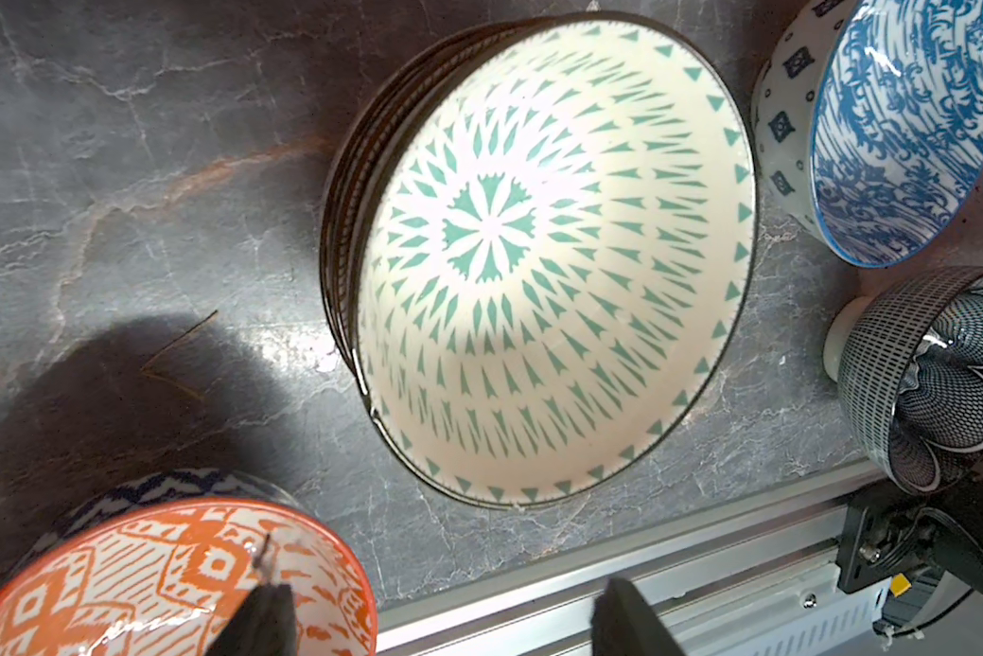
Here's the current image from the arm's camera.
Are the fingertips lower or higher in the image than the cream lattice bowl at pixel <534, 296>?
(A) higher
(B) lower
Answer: B
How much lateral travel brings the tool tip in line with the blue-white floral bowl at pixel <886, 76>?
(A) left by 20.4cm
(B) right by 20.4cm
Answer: B
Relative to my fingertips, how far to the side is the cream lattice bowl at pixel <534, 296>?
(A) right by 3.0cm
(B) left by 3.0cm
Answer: A
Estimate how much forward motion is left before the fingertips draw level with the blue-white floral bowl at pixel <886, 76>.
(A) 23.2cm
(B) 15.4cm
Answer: A
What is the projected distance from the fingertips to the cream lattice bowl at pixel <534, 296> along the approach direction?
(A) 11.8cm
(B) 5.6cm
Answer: A
